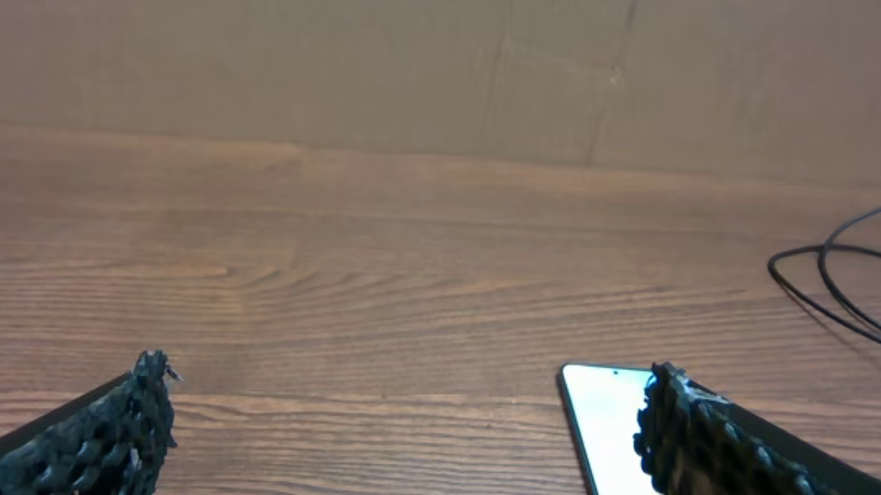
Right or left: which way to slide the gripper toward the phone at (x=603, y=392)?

Right.

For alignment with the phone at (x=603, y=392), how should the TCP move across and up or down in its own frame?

120 millimeters to the right, 165 millimeters down.

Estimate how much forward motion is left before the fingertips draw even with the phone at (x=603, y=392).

163 millimeters.

